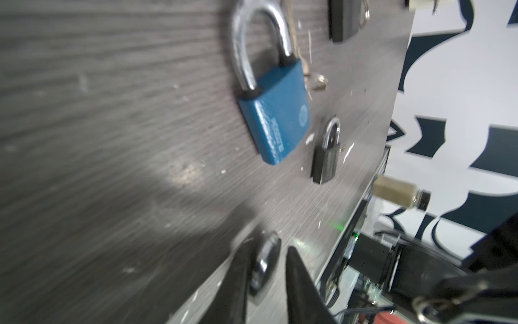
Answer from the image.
- From the camera's view, would pushing the dark padlock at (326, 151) on its left side make it slide toward the shackle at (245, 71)? Return JSON.
- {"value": "no"}
- If a cord tied at the lens exactly reached the shackle, would it be too short for the dark padlock? Return JSON.
- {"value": "yes"}
- If the shackle is tapped gently on its right side as the camera sees it, so it shifts a bit, are the dark padlock and the shackle further apart or closer together afterwards? Return JSON.
- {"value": "further apart"}
